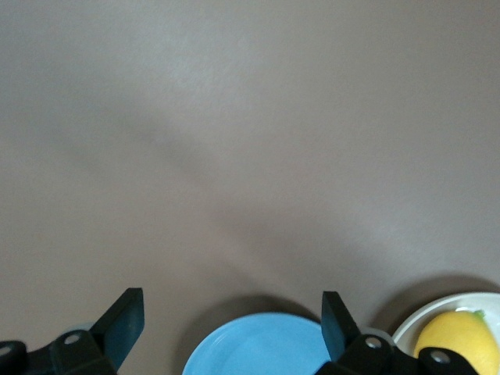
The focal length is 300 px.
Give me the fingertip distance to the lemon. Give it in inches.
=> 10.0 inches
My fingers vs the blue plate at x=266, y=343: how far apart, left to right (inches)?
=> 1.0 inches right
How far ahead of the fingertips, along the gripper's axis, is the blue plate (inches)?
=> 6.2 inches
